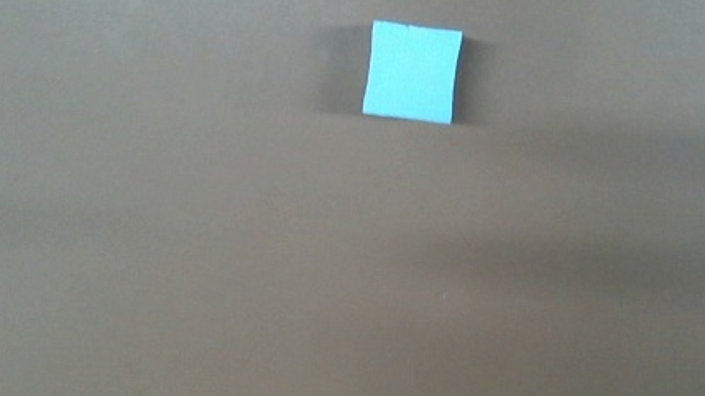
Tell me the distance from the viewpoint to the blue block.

419 mm

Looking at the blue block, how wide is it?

55 mm

